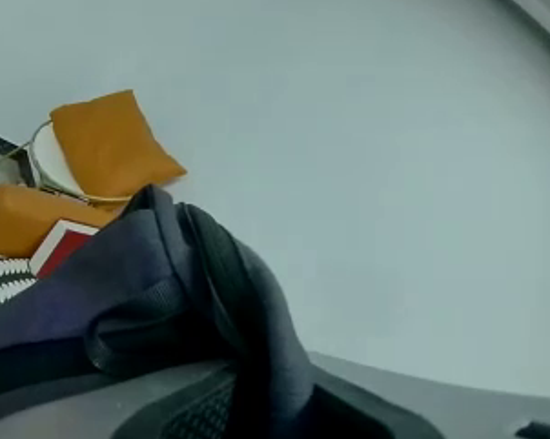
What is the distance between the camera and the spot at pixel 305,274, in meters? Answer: Around 1.024 m
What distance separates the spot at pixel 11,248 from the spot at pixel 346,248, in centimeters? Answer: Around 107.1 cm
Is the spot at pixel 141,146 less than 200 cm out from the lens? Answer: Yep
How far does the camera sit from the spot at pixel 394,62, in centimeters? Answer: Around 114.0 cm
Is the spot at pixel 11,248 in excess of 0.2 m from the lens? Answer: Yep
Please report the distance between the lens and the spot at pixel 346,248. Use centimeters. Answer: Around 102.8 cm
